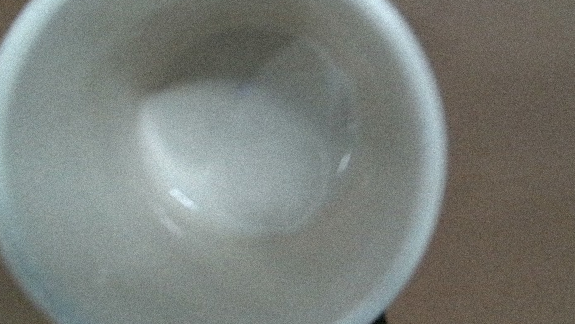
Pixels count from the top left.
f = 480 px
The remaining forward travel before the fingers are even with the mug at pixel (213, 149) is 0.013m.
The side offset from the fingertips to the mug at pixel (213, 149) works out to 0.025m to the left.
